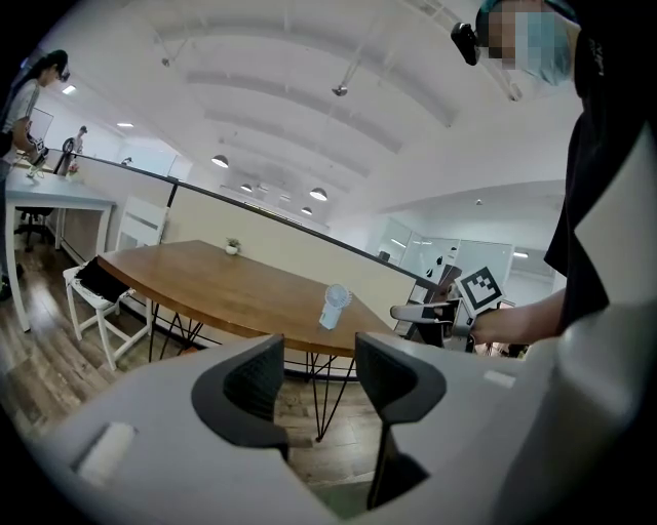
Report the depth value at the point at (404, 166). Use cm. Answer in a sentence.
The image puts the point at (404, 166) at a depth of 264.1 cm.
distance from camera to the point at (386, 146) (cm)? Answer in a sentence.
The point at (386, 146) lies at roughly 298.6 cm from the camera.
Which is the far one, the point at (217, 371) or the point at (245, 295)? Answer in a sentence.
Between the point at (217, 371) and the point at (245, 295), the one lying at greater depth is the point at (245, 295).
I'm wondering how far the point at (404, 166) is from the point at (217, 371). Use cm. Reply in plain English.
Straight-line distance, the point at (217, 371) to the point at (404, 166): 361.7 cm.
